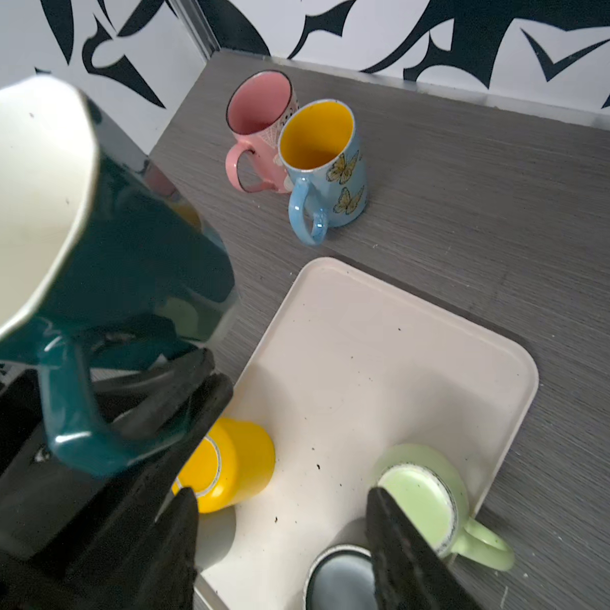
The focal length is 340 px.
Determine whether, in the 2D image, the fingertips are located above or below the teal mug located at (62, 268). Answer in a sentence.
The fingertips appear below the teal mug located at (62, 268) in the 2D image.
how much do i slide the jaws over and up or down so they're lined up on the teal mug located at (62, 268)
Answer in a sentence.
Lining up the fingers on the teal mug located at (62, 268) means moving them 5.2 centimetres left and 5.8 centimetres up.
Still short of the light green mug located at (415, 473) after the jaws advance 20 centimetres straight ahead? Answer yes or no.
No
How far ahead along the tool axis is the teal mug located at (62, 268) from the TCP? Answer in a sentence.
The remaining forward travel before the fingers are even with the teal mug located at (62, 268) is 1.8 centimetres.
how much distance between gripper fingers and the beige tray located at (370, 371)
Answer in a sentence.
The distance separating the beige tray from the fingertips is 30.5 centimetres.
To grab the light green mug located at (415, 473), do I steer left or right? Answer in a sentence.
With the gripper as reference, the light green mug located at (415, 473) sits to the right.
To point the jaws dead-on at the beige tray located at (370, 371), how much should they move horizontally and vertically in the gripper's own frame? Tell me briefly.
The gripper should go 10.5 centimetres right and 14.3 centimetres down.
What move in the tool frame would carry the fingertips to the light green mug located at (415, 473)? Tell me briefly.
It's 10.1 centimetres right, 12.6 centimetres down and 10.9 centimetres forward.
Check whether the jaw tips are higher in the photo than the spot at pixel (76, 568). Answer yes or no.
Yes.
